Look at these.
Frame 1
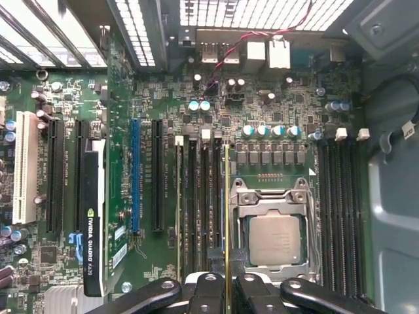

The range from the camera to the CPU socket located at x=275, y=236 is 214 mm.
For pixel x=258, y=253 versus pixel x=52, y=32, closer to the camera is pixel x=52, y=32.
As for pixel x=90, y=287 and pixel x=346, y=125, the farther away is pixel x=346, y=125.
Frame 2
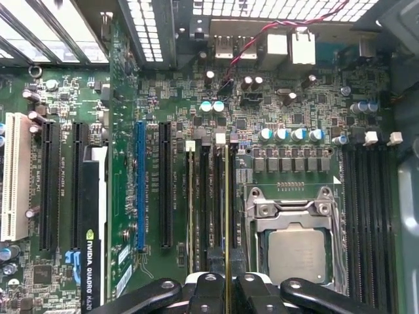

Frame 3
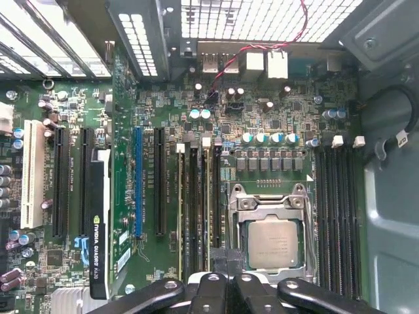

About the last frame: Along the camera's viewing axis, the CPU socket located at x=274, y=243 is 221 mm out.
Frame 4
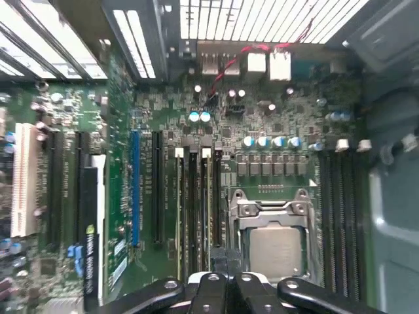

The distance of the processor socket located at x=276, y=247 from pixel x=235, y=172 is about 69 mm.
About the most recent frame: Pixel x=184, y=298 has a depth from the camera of 96 mm.
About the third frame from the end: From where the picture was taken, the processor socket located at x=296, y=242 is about 191 mm away.
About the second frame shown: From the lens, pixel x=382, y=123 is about 212 mm away.
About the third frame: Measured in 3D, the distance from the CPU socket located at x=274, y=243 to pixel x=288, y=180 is 56 mm.
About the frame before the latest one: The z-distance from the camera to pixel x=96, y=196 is 152 mm.
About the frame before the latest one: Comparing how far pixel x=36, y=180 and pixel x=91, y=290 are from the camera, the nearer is pixel x=91, y=290.
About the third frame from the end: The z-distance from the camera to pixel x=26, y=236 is 178 mm.
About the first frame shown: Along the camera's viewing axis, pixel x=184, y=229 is 213 mm out.
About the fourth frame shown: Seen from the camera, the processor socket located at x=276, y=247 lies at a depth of 213 mm.
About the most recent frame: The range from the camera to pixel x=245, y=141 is 217 mm.
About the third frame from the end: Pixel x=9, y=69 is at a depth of 189 mm.
